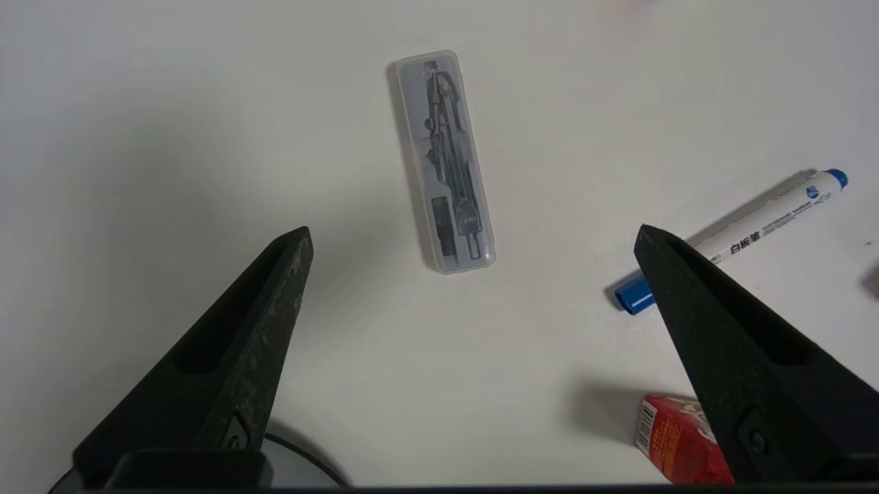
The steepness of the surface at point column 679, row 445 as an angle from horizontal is 86°.
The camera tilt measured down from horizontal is 89°.
